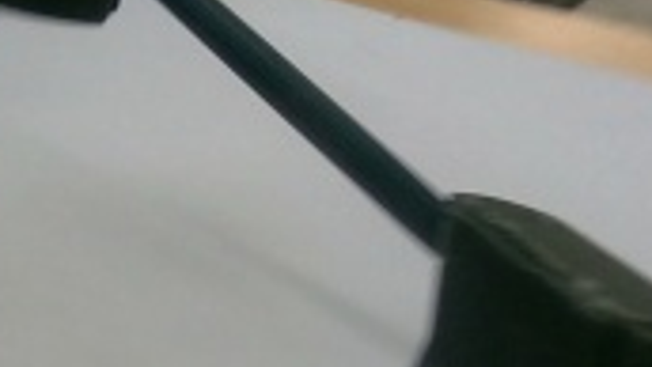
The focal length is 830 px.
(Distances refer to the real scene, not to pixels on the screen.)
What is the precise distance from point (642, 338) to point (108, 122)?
32.8 cm

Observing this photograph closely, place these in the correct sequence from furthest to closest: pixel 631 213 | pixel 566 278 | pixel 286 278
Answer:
pixel 631 213
pixel 286 278
pixel 566 278

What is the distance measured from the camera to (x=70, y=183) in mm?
334

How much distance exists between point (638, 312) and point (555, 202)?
0.26 m

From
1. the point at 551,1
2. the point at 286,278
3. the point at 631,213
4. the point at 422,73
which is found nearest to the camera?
the point at 286,278

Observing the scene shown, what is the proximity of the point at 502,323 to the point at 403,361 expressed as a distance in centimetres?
16.8

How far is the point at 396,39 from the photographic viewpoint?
454 mm

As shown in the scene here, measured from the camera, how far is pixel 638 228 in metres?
0.32

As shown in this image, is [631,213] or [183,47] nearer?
[631,213]

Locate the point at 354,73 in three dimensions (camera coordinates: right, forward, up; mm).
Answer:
(11, 421, 52)

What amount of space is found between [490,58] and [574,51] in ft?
0.24

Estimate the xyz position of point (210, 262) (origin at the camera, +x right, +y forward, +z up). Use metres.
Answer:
(-0.041, 0.294, -0.028)

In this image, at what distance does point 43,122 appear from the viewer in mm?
376

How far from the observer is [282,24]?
0.47 metres

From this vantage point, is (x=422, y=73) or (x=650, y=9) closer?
(x=422, y=73)

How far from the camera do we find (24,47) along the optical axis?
44.4 centimetres

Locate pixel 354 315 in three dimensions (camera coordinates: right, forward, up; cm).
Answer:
(0.8, 27.5, -4.4)

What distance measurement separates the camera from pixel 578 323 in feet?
0.28

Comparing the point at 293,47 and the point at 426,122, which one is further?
the point at 293,47

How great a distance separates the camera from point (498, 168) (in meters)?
0.35

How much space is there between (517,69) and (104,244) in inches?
8.76

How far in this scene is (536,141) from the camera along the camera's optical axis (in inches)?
14.58

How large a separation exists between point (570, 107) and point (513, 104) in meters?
0.02
